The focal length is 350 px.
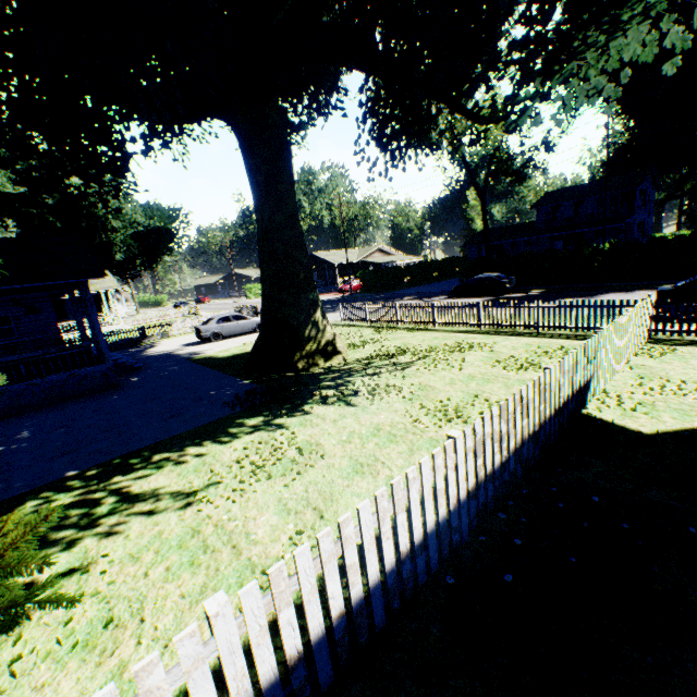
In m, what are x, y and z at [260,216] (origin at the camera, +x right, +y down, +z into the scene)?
(-3.17, -4.79, 12.61)

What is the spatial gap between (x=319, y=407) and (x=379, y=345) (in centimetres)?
683

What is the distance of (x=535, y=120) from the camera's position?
40.0 feet

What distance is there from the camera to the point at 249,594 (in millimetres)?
2428

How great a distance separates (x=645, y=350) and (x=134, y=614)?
1354 cm

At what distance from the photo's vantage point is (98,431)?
9812 mm

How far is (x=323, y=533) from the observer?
283 centimetres

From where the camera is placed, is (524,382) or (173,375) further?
(173,375)

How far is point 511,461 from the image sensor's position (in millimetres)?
5125

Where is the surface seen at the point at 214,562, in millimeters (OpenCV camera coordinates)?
(-1789, 2847, 4637)

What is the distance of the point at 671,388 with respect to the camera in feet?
25.8

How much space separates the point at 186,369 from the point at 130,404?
164 inches

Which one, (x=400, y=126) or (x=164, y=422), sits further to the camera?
(x=400, y=126)

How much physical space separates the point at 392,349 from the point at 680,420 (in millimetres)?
9412

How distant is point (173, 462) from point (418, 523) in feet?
19.4

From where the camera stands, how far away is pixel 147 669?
6.64 ft

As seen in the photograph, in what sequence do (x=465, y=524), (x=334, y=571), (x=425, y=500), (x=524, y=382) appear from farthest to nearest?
(x=524, y=382), (x=465, y=524), (x=425, y=500), (x=334, y=571)

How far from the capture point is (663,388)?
7.92 m

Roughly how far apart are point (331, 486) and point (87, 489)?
4955 mm

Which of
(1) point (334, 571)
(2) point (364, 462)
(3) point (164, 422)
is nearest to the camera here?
(1) point (334, 571)

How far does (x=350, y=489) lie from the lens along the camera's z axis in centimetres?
579

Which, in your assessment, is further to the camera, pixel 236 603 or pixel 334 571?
pixel 236 603

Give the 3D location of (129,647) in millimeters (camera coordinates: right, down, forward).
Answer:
(-2306, 3141, 3662)
